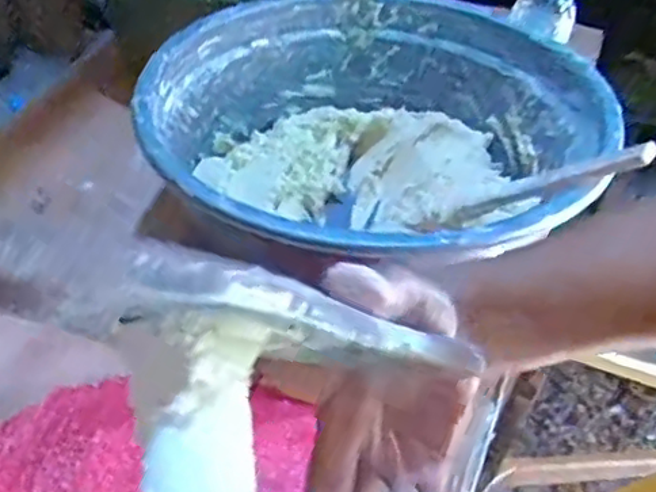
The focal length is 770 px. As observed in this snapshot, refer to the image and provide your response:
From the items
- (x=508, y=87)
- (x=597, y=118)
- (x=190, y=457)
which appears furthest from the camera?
(x=508, y=87)

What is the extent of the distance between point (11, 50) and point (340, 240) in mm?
787

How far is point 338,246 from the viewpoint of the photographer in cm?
54.6

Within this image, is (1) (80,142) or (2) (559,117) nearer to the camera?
(2) (559,117)

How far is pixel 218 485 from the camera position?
219 millimetres

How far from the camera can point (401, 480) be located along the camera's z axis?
33.6cm

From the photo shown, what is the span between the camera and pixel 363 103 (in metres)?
0.906

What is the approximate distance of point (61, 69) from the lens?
1175 millimetres

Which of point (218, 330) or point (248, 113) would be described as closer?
point (218, 330)

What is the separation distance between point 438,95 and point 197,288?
0.715m

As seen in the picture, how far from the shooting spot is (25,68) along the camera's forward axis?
1.126m

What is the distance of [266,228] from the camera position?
22.06 inches

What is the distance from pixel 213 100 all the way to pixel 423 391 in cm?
54.8

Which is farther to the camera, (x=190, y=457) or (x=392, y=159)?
(x=392, y=159)

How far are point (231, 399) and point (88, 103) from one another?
0.774 meters

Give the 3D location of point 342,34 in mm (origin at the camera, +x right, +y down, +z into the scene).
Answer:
(13, -235, 874)

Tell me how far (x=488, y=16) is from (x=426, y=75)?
0.288ft

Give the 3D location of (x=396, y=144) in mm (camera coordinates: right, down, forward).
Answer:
(75, -114, 884)

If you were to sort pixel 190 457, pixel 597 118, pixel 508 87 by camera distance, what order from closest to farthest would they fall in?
pixel 190 457, pixel 597 118, pixel 508 87

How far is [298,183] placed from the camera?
0.802 metres

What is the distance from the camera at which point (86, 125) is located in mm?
889

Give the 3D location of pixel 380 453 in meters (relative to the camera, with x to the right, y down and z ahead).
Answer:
(0.022, 0.090, 0.331)

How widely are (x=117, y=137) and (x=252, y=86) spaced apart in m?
0.175
